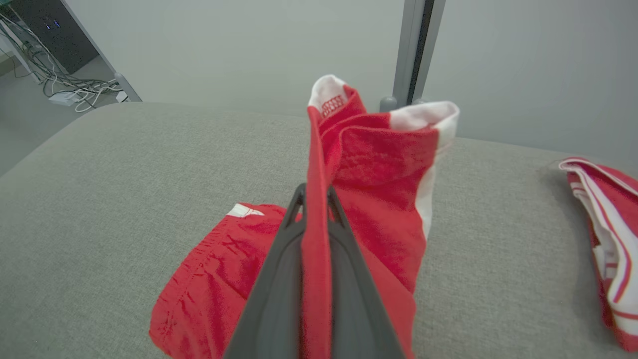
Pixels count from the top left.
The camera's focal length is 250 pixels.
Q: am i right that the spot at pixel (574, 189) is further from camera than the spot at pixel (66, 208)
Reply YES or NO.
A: NO.
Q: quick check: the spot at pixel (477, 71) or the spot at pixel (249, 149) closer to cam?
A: spot at pixel (249, 149)
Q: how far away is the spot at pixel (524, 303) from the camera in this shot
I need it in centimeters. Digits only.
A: 18
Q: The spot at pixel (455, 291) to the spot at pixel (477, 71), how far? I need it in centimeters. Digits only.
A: 46
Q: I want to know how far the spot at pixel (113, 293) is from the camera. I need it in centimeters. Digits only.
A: 22
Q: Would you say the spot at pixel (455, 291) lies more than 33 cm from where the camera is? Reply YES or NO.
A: NO.
